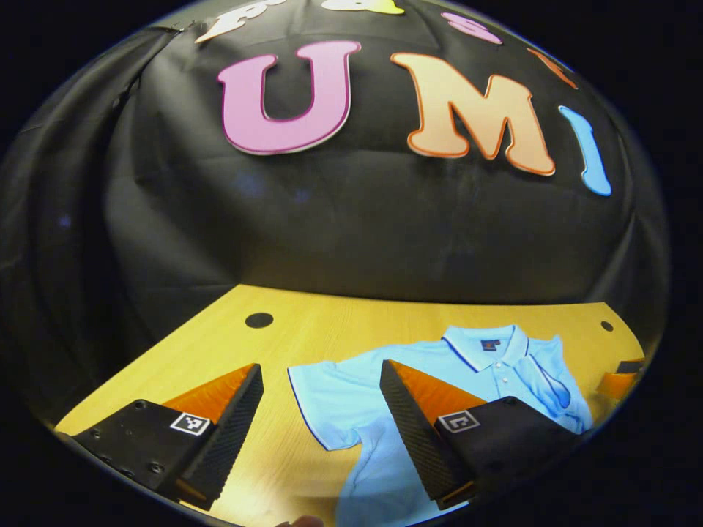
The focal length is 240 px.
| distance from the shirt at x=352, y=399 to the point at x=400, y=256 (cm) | 29 |
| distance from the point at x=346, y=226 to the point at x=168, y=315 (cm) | 58 |
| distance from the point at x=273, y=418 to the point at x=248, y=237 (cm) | 37 |
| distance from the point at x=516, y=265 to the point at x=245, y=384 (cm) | 52 |
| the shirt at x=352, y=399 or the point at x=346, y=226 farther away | point at x=346, y=226 |
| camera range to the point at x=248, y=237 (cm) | 43 |
